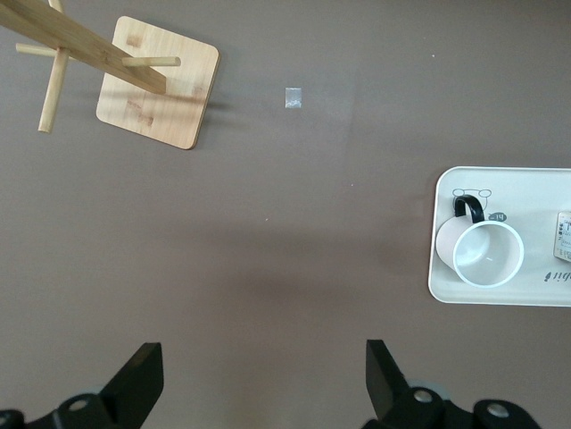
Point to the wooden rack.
column 156, row 94

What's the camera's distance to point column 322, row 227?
around 21.9 inches

